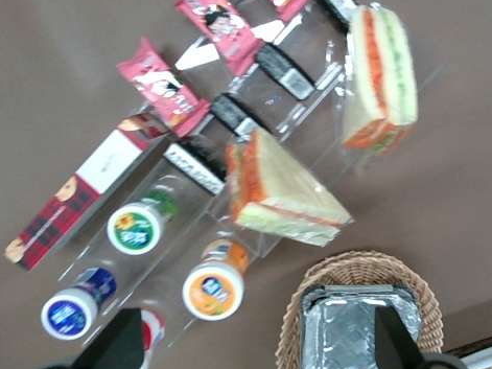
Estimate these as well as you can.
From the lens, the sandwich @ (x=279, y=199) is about 33.8 cm away.
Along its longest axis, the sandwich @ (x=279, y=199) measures 14.4 cm.
